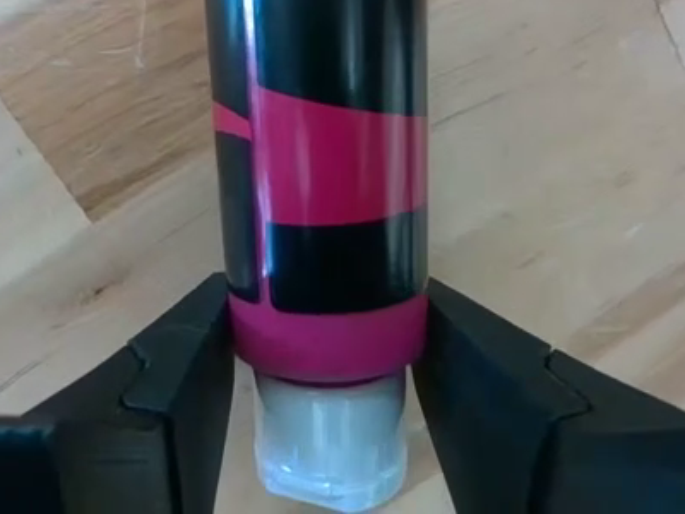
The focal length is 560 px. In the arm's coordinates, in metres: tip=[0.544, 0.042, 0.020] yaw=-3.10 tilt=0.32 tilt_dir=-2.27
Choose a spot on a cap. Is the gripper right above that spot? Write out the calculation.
Cap: pixel (331, 442)
Going straight down, the gripper lands at: (320, 306)
Error right in the picture ≈ -0.006 m
Error up in the picture ≈ -0.014 m
Picture right, in the arm's axes = (cos(yaw), sin(yaw)) = (cos(-3.10), sin(-3.10)) = (-0.999, -0.042)
Picture up, in the arm's axes = (-sin(yaw), cos(yaw)) = (0.042, -0.999)
Move = error right × picture right + error up × picture up = -0.006 × (-0.999, -0.042) + (-0.014) × (0.042, -0.999) = (0.005, 0.014) m
Target = tip + move = (0.544, 0.042) + (0.005, 0.014) = (0.549, 0.056) m
Distance to move = √(0.005² + 0.014²) = 0.015 m
Lined up (within 0.02 m)? 0.015 < 0.02, so yes
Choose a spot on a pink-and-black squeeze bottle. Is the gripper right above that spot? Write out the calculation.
Pink-and-black squeeze bottle: pixel (317, 139)
Going straight down, the gripper lands at: (320, 306)
Error right in the picture ≈ -0.010 m
Error up in the picture ≈ 0.032 m
Picture right, in the arm's axes = (cos(yaw), sin(yaw)) = (cos(-3.10), sin(-3.10)) = (-0.999, -0.042)
Picture up, in the arm's axes = (-sin(yaw), cos(yaw)) = (0.042, -0.999)
Move = error right × picture right + error up × picture up = -0.010 × (-0.999, -0.042) + 0.032 × (0.042, -0.999) = (0.011, -0.032) m
Target = tip + move = (0.544, 0.042) + (0.011, -0.032) = (0.555, 0.010) m
Distance to move = √(0.011² + (-0.032)²) = 0.034 m
Lined up (within 0.02 m)? 0.034 ≥ 0.02, so no
